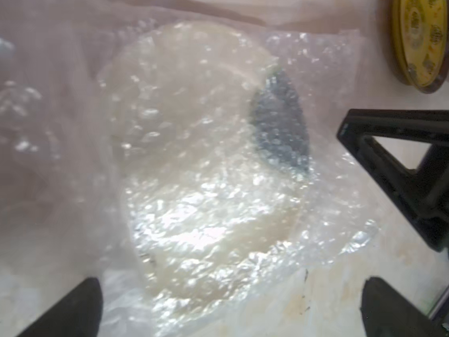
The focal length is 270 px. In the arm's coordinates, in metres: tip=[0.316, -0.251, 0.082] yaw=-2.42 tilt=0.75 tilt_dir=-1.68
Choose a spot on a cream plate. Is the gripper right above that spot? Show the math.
Cream plate: at (196, 170)
Going straight down, the gripper lands at: (161, 238)
Offset right in the image ≈ 0.022 m
Offset up in the image ≈ 0.035 m
Image right, in the arm's axes = (cos(yaw), sin(yaw)) = (cos(-2.42), sin(-2.42)) = (-0.751, -0.661)
Image up, in the arm's axes = (-sin(yaw), cos(yaw)) = (0.661, -0.751)
Move = offset right × image right + offset up × image up = 0.022 × (-0.751, -0.661) + 0.035 × (0.661, -0.751) = (0.007, -0.041) m
Goal = tip + move = (0.316, -0.251) + (0.007, -0.041) = (0.323, -0.292) m
Distance to move = √(0.007² + (-0.041)²) = 0.042 m
Lined up (within 0.02 m)? 0.042 ≥ 0.02, so no
